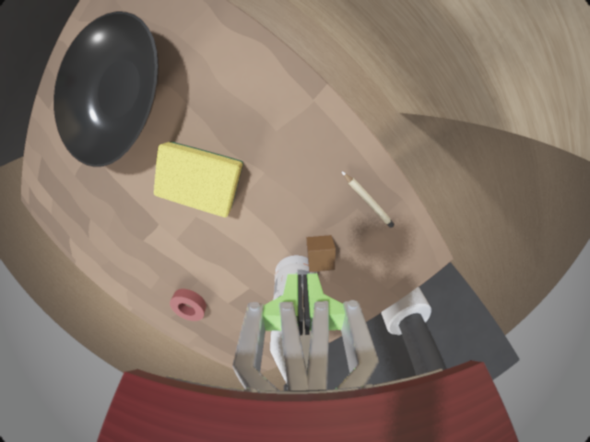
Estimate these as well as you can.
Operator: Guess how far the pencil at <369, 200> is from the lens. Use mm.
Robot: It's 253mm away.
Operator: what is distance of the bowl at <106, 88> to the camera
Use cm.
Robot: Roughly 17.7cm from the viewpoint.
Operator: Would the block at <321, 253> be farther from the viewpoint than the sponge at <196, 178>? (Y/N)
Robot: Y.
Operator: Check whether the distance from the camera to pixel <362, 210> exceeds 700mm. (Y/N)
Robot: N.
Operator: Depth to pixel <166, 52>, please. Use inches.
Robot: Estimated at 6.8in.
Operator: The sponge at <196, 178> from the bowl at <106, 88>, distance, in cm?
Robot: Around 18.2cm.
